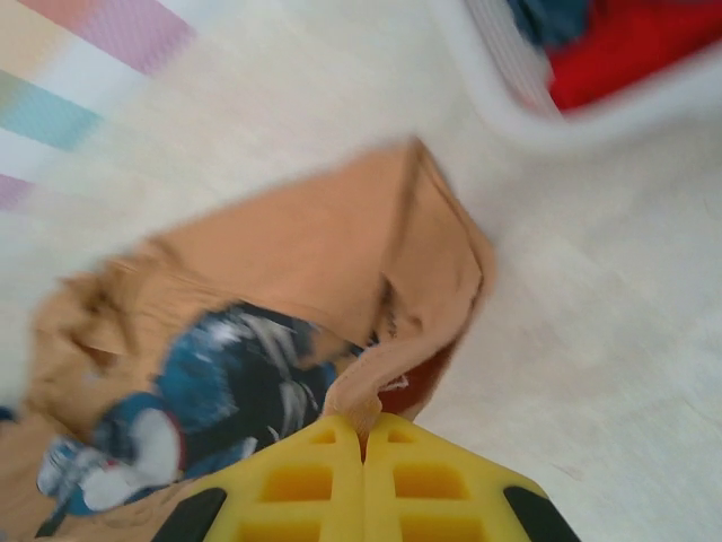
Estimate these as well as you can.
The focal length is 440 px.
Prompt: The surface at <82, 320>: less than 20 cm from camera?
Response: no

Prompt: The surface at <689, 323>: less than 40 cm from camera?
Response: yes

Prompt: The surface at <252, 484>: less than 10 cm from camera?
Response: yes

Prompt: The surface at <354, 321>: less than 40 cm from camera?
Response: yes

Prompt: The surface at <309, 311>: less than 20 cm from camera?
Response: no

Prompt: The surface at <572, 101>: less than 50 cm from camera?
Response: yes

